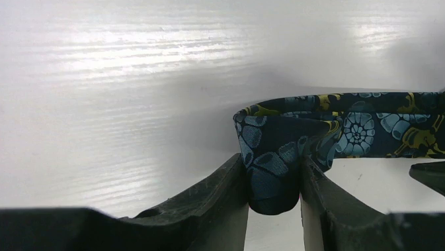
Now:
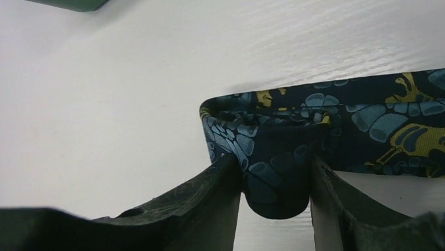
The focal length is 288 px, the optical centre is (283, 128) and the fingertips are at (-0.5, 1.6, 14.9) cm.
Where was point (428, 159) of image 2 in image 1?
[418, 150]
